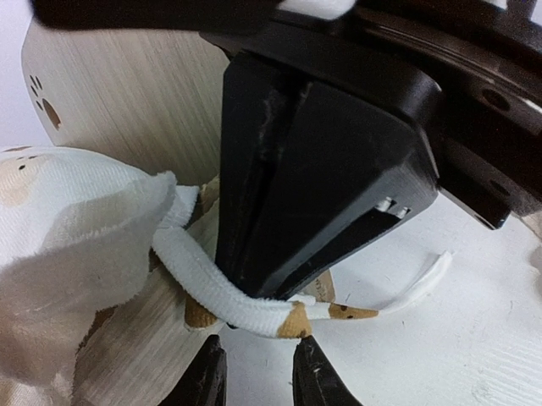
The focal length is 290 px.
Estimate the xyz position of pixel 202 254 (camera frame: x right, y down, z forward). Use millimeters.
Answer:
(-18, 16, 81)

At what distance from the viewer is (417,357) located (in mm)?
137

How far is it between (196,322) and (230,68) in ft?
0.239

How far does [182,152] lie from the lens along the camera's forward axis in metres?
0.144

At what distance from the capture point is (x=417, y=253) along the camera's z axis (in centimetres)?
19.4

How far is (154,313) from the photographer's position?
0.084m

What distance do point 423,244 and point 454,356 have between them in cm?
9.2

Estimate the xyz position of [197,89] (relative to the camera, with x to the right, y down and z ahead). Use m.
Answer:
(-0.026, -0.044, 0.108)

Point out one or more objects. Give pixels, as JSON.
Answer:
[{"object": "white cushion tie", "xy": [212, 282]}]

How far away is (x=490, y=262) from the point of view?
0.526 feet

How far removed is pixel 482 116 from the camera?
4.3 cm

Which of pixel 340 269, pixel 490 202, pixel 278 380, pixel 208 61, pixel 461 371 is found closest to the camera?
pixel 490 202

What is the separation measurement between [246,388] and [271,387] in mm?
16

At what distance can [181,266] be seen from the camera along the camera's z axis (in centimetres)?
7.8

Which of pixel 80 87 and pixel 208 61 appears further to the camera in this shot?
pixel 80 87

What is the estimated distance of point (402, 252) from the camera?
20.0 cm

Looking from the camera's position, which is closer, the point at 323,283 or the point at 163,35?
the point at 163,35

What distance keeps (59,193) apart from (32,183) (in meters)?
0.016
